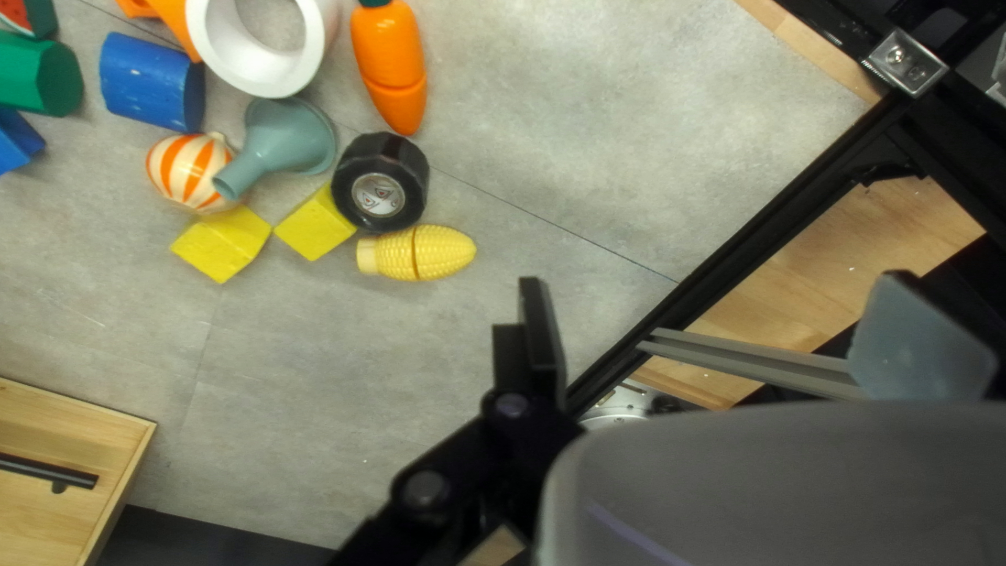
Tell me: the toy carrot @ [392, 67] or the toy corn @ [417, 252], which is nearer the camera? The toy carrot
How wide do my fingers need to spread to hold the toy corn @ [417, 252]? 0.036 meters
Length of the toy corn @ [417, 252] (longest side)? 0.079 meters
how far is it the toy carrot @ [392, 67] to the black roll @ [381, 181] 0.069 meters
